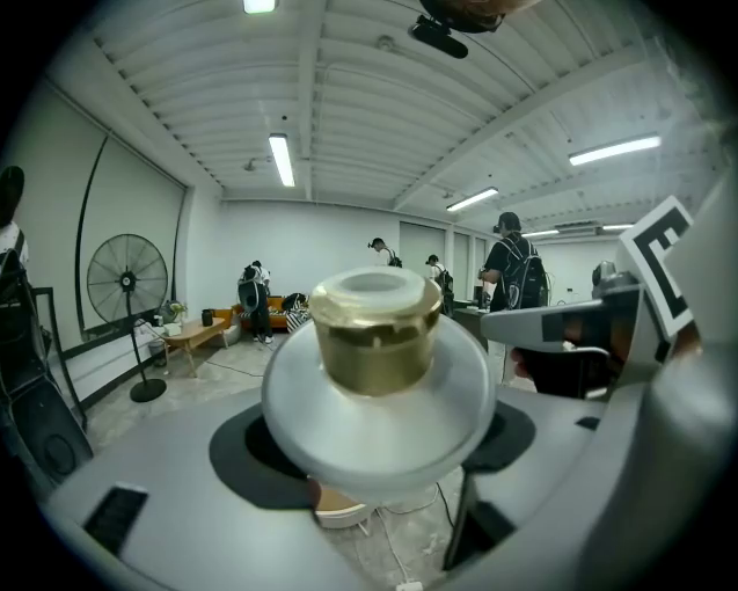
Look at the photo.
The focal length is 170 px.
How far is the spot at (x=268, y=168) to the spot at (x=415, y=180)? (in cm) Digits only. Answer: 252.7
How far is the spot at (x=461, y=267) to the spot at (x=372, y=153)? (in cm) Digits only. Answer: 409.2
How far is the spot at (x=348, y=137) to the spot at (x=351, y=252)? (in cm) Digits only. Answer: 226.8
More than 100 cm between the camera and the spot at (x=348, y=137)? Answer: yes
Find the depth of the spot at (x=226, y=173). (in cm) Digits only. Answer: 212.7
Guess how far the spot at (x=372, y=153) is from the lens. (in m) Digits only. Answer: 2.085
